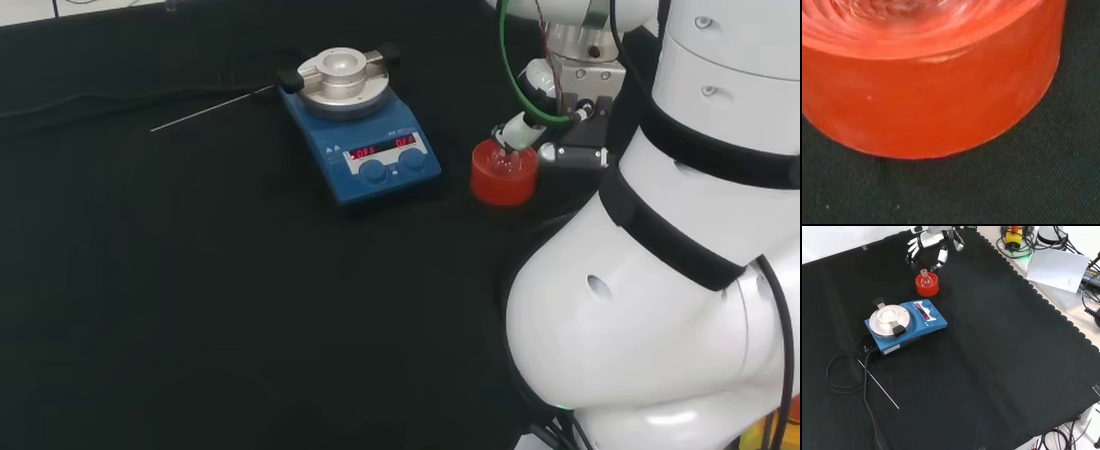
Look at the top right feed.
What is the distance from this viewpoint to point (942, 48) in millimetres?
151

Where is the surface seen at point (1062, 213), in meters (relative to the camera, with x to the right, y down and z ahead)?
(0.030, 0.027, 0.179)

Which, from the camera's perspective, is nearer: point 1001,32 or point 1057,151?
point 1001,32

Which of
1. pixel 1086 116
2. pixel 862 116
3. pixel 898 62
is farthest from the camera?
pixel 1086 116

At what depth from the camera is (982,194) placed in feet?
0.601

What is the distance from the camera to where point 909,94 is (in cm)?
16.3

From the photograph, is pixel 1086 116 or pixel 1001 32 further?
pixel 1086 116

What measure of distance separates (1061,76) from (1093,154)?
2.8 centimetres

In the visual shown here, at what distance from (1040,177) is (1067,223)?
0.015 meters

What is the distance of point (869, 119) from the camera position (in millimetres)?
175

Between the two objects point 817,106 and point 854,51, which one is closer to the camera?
point 854,51

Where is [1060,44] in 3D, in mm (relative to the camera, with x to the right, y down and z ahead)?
(34, -21, 201)

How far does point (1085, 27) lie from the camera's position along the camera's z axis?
8.44 inches

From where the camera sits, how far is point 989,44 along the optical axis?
0.510 ft

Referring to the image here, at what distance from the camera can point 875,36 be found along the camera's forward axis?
0.174 metres

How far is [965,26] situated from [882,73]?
0.093 feet

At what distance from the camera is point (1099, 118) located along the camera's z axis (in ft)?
0.639

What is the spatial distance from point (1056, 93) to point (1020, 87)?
0.076 feet

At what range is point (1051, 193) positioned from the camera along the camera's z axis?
18.2cm

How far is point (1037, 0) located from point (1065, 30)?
59mm

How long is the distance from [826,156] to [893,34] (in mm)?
45

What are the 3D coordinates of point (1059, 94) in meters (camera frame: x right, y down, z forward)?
(0.033, -0.005, 0.200)

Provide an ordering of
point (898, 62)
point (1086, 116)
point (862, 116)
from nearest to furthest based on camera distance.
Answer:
point (898, 62) < point (862, 116) < point (1086, 116)
